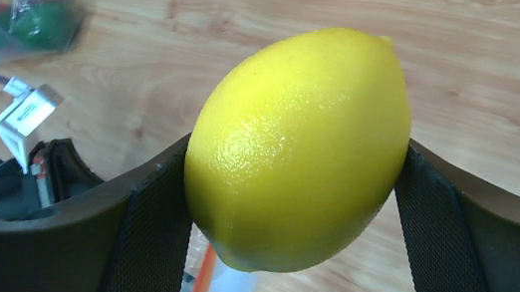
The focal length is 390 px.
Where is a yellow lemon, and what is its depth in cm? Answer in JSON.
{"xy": [297, 150], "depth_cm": 10.0}
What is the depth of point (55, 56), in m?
0.580
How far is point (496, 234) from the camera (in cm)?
6.9
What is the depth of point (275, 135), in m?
0.101
